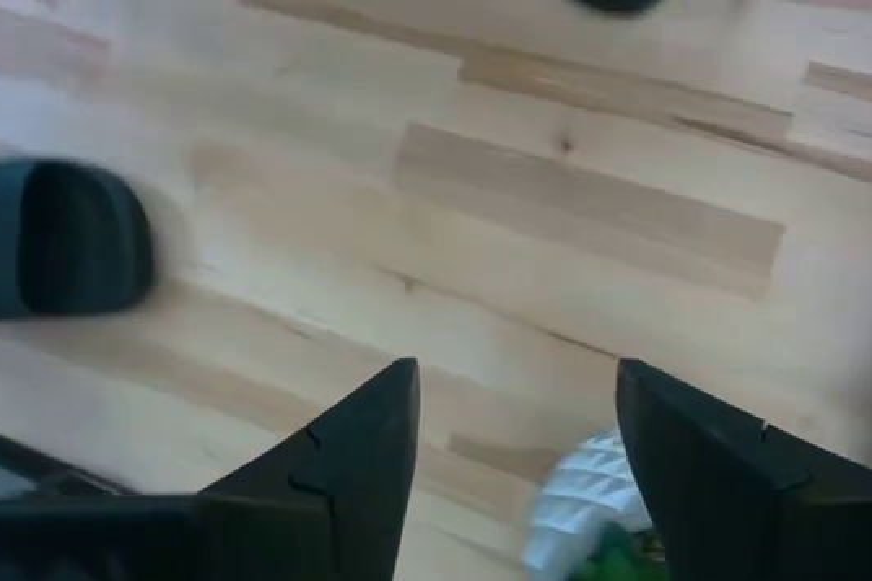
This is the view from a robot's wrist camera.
### Should the hand be moved left or right to match up with the black slide at pixel <57, 259>?
Left

### Estimate how much forward motion is left before the fingertips draw level with the black slide at pixel <57, 259>. Roughly is fine.
21 centimeters

